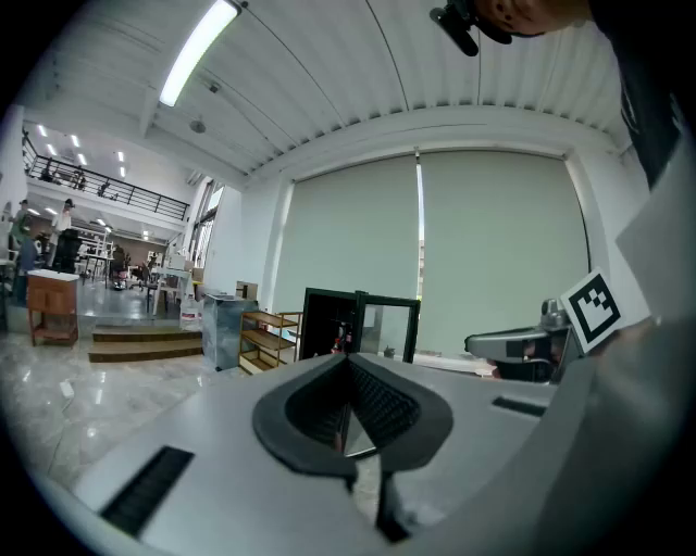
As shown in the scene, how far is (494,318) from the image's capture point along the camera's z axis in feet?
3.358

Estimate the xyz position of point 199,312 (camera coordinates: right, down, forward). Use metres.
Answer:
(-2.191, 0.560, 1.923)

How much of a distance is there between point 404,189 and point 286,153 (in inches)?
70.35

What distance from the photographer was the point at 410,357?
0.814m

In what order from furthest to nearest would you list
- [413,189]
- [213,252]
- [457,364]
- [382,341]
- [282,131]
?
[213,252] > [282,131] > [413,189] > [457,364] > [382,341]

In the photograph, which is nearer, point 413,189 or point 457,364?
point 457,364

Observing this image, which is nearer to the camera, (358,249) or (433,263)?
(433,263)

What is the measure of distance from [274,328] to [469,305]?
2172mm

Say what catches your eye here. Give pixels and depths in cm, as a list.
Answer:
- fridge [332,324]: 114.7 cm
- low wooden shelf [266,333]: 174.2 cm

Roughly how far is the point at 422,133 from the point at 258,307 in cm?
271.1

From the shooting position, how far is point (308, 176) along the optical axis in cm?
210.7

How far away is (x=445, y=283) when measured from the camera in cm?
124.0

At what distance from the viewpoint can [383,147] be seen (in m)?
1.526

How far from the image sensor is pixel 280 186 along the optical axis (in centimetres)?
208.9

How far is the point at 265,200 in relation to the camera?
2190mm

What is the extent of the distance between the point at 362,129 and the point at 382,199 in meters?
0.885

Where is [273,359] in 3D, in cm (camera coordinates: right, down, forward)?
(-86.4, 100.6, 170.8)

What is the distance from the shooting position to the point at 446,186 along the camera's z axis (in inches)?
51.47
